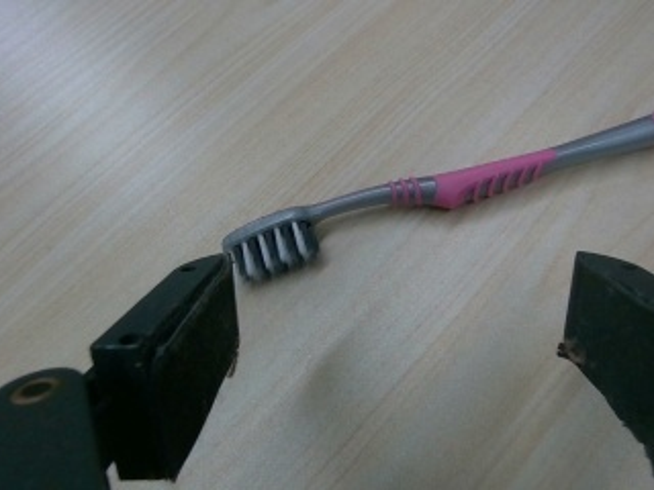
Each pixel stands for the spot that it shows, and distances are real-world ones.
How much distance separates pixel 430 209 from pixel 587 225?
0.155ft

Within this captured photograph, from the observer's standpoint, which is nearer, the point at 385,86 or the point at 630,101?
the point at 630,101

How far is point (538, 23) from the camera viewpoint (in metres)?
0.16

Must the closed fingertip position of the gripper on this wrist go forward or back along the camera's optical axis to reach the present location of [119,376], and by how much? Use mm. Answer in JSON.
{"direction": "back", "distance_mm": 46}

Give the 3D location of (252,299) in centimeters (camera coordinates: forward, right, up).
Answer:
(14.7, -2.4, -1.8)

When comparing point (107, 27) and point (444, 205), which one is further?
point (107, 27)

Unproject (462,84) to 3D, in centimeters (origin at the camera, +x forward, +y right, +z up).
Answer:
(16.0, 5.0, 5.9)

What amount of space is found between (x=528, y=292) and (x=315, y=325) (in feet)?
0.21

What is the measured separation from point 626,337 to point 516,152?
8.4 cm

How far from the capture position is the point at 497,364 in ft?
0.38

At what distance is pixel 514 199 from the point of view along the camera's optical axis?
13.5 centimetres

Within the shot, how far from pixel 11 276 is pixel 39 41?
0.488 feet

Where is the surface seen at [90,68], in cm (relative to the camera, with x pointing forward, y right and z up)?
(23.2, -11.7, 8.8)

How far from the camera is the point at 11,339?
0.556ft

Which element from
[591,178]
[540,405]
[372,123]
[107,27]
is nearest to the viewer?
[540,405]

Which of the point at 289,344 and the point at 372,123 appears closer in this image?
the point at 289,344

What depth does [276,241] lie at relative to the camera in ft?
0.47

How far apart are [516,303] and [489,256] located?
0.053 feet

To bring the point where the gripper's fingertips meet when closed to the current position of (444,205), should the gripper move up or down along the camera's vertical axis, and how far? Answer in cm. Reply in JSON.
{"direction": "up", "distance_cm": 2.0}

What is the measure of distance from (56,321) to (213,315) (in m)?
0.11

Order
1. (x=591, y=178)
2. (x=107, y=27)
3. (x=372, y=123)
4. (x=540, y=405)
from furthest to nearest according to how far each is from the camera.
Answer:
(x=107, y=27), (x=372, y=123), (x=591, y=178), (x=540, y=405)

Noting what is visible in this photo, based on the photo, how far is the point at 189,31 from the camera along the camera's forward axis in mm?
223

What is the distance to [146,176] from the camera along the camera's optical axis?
18.6cm

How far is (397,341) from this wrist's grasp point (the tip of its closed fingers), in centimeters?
2.5

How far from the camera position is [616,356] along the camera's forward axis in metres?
0.07

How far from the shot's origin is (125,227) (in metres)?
0.18

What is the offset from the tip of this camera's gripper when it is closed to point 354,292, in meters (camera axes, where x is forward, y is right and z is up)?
(0.025, -0.011, -0.007)
